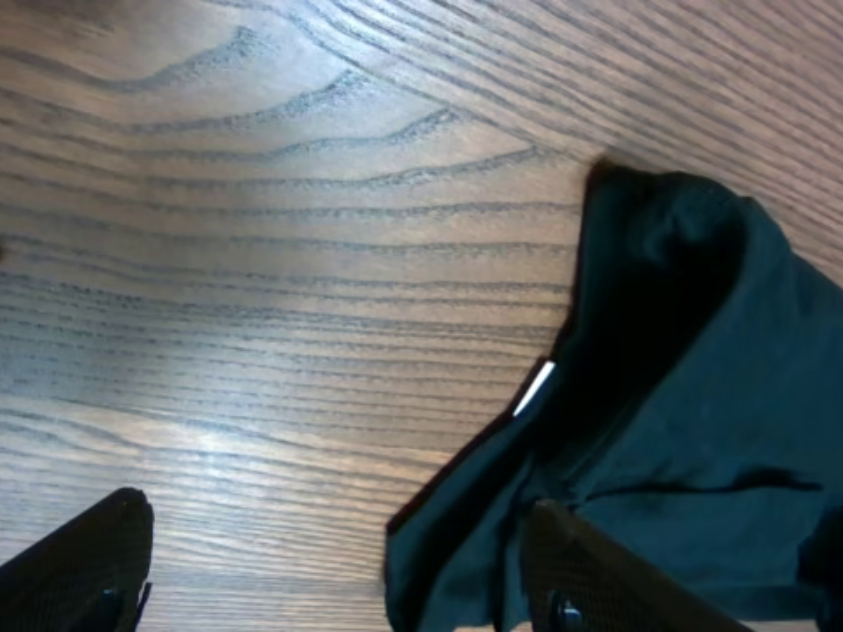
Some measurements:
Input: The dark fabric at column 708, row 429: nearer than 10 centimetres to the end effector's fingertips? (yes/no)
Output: No
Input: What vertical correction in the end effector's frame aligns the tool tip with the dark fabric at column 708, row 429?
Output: 7.4 centimetres down
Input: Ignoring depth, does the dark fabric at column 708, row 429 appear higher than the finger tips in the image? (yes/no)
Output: Yes
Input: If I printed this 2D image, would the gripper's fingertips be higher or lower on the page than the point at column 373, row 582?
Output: Higher
